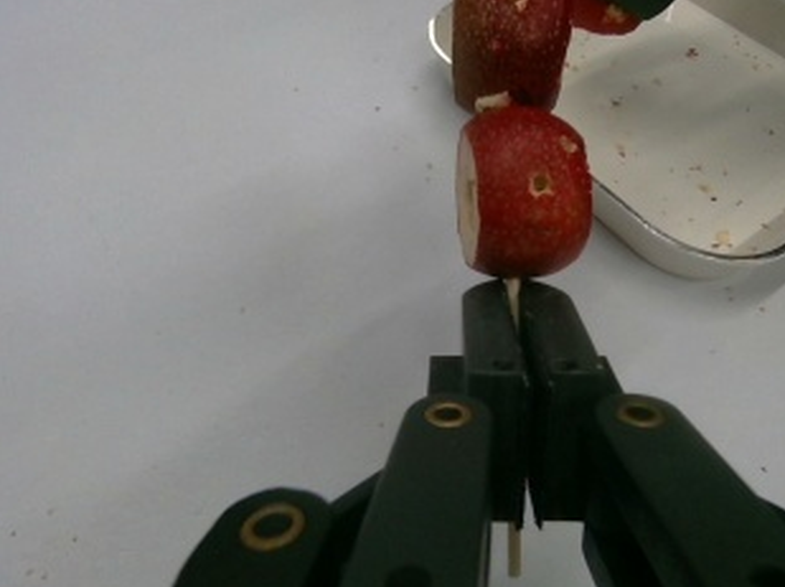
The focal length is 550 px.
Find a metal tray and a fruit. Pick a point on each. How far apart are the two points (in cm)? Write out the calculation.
Metal tray: pixel (755, 123), depth: about 20.9 cm
Fruit: pixel (524, 181), depth: about 8.6 cm
Difference in the image plane: about 11.4 cm
Depth difference = 20.9 - 8.6 = 12.3 cm
Straight-line distance = sqrt(difference in the image plane^2 + depth difference^2) = sqrt(11.4^2 + 12.3^2) = 16.8 cm
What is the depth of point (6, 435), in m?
0.129
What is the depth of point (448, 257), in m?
0.167
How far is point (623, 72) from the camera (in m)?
0.220
